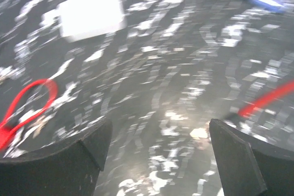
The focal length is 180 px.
Should the jaws be shifted right to match up with the red lock at column 27, row 102?
[1] Yes
[2] No
2
If the hand keeps moving straight where it points, how far until the fingertips are level with the red lock at column 27, row 102?
[1] 21.1 centimetres
[2] 12.3 centimetres
2
